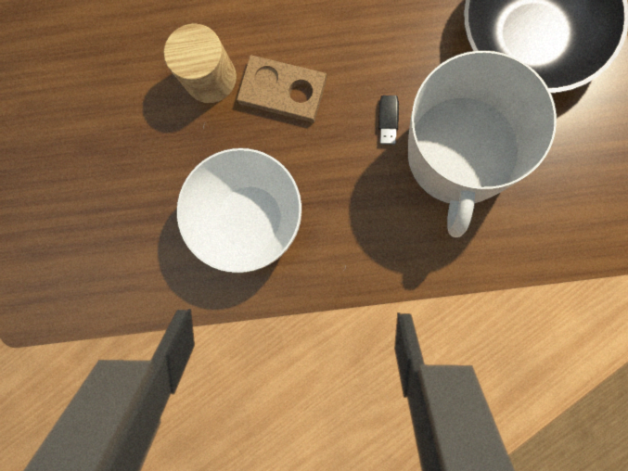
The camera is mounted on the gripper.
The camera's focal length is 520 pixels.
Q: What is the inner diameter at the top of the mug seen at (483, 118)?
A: 3.6 inches
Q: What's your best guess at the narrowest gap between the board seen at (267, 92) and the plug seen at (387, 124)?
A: 1.9 inches
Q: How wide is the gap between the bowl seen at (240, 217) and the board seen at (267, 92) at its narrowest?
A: 1.9 inches
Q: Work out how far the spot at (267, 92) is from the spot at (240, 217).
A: 4.1 inches
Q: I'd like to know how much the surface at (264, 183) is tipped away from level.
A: 44 deg
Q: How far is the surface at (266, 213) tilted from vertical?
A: 90 deg
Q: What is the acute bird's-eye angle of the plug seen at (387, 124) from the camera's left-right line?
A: 88 deg
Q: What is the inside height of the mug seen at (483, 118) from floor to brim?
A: 2.8 inches
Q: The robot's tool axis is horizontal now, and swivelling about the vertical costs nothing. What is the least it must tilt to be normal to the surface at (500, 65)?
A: 1 deg
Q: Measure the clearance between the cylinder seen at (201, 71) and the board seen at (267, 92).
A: 0.3 inches
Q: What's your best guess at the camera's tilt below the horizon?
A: 81 deg
